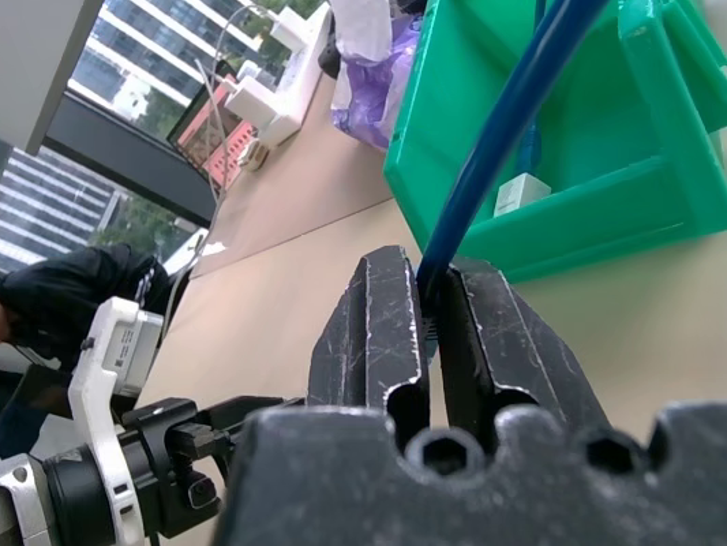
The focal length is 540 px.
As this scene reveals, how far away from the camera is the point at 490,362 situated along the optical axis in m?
0.067

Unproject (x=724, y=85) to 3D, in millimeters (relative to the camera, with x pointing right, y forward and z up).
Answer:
(122, 174, 63)

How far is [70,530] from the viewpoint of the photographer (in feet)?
0.783

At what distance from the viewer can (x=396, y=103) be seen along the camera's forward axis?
1.094ft

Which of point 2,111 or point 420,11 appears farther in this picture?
point 2,111

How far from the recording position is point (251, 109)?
0.628 meters

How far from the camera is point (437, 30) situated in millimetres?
268

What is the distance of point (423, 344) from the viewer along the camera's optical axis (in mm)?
70

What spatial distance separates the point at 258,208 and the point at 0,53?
71.5 centimetres

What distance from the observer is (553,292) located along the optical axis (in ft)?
0.767

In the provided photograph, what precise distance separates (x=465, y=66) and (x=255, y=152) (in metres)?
0.435

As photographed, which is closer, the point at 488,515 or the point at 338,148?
the point at 488,515

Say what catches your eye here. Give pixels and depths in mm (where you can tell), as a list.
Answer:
- small pale plug (523, 193): 240 mm
- blue cable (533, 105)

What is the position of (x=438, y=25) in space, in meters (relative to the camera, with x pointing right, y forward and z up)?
(0.038, 0.270, 0.127)

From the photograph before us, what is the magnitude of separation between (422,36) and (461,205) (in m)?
0.221

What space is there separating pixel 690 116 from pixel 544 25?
120 mm

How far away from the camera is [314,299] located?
40.2 centimetres

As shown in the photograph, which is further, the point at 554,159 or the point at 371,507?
the point at 554,159
